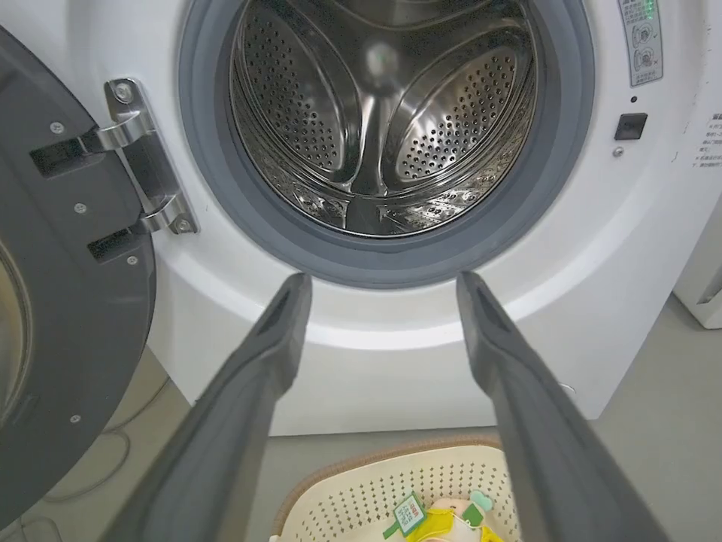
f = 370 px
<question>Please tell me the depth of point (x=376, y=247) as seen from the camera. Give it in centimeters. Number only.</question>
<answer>45.9</answer>
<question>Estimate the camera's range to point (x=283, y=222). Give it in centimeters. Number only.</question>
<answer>41.2</answer>
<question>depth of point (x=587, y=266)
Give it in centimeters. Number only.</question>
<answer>36.5</answer>
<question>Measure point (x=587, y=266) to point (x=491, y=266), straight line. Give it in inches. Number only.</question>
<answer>3.8</answer>
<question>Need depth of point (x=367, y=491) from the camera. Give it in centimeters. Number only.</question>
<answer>46.0</answer>
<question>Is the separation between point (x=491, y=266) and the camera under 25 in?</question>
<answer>yep</answer>
